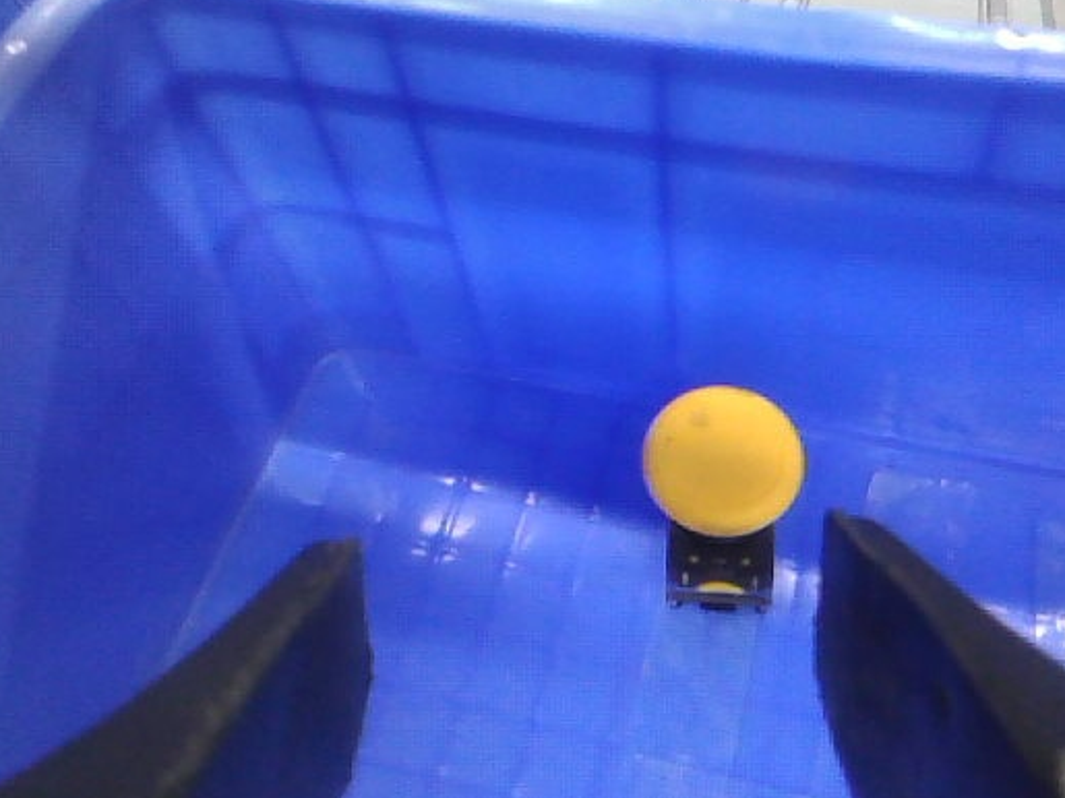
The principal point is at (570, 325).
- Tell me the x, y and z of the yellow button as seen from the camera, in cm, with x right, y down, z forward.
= 3.7, 3.1, 24.5
